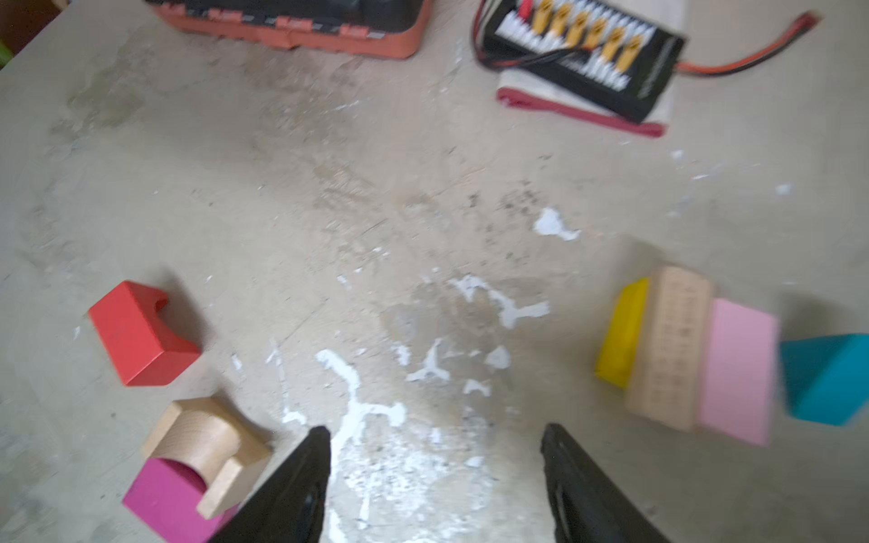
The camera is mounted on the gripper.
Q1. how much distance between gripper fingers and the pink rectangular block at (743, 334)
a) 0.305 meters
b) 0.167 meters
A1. b)

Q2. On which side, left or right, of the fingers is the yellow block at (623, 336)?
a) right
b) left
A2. a)

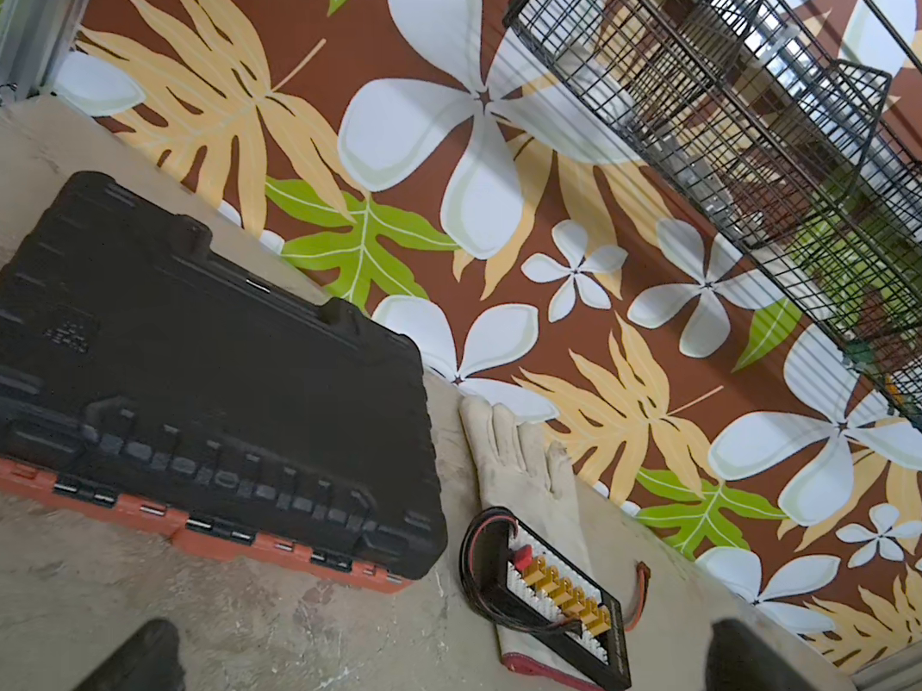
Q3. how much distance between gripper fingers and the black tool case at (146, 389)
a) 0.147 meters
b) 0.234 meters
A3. b)

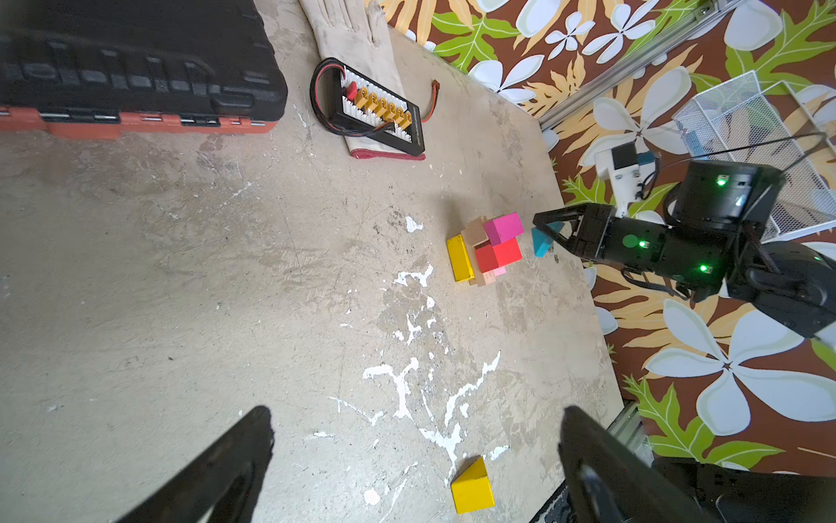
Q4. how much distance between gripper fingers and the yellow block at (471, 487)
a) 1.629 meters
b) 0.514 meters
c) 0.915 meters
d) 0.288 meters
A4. d)

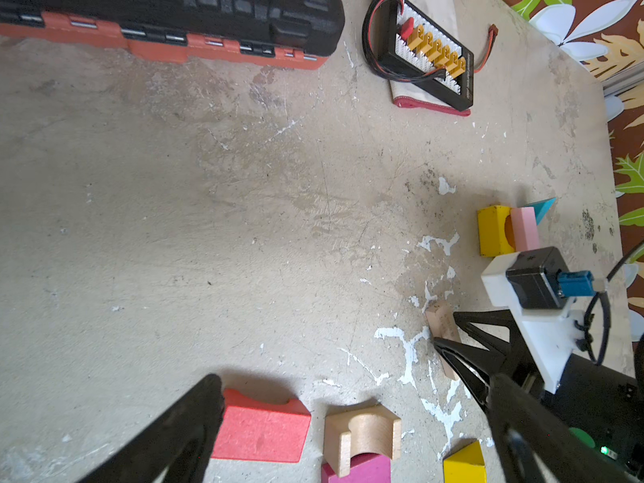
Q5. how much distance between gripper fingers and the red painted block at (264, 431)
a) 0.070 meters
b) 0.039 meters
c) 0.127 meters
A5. c)

